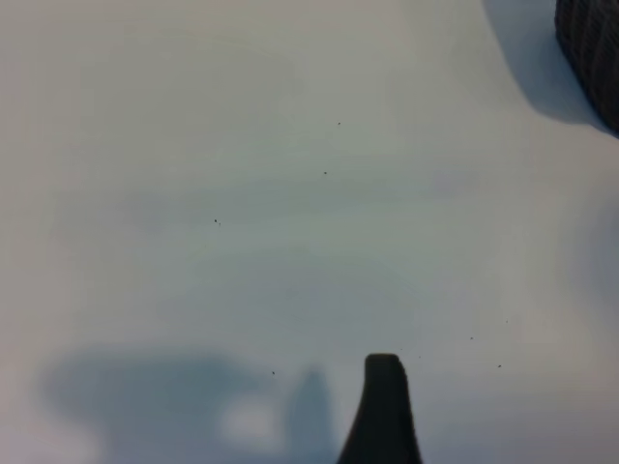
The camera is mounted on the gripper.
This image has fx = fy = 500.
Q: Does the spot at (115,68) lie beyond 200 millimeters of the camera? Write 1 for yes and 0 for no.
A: 1
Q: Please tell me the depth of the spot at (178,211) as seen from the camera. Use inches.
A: roughly 12.9 inches
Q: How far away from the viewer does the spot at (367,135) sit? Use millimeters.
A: roughly 361 millimeters
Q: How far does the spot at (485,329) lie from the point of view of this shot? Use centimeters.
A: roughly 29.2 centimeters
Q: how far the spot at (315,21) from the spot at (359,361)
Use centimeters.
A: roughly 28.3 centimeters
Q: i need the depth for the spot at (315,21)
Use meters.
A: roughly 0.420 meters
